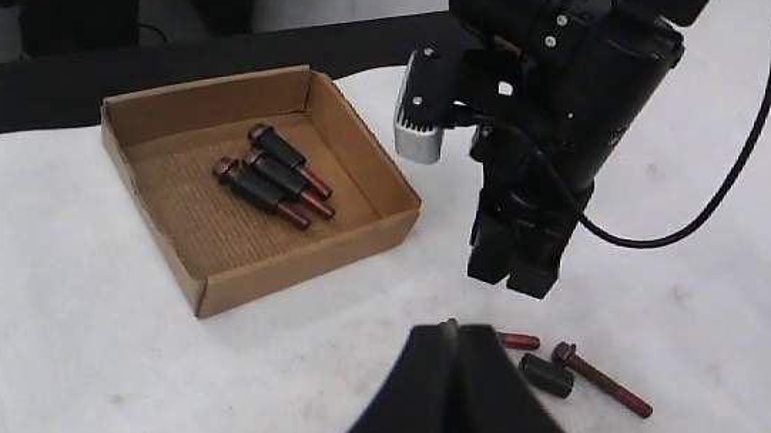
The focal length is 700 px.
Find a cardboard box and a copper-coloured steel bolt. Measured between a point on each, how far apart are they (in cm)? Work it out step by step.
Cardboard box: at (233, 254), depth ≈ 44.8 cm
Copper-coloured steel bolt: at (518, 342), depth ≈ 47.1 cm
Gap in the image plane ≈ 19.4 cm
Depth gap = 47.1 - 44.8 = 2.3 cm
Total distance = √(gap in the image plane² + depth gap²) = √(19.4² + 2.3²) = 19.5 cm
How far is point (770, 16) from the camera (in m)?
0.787
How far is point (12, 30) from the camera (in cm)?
146.6
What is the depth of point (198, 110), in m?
0.497
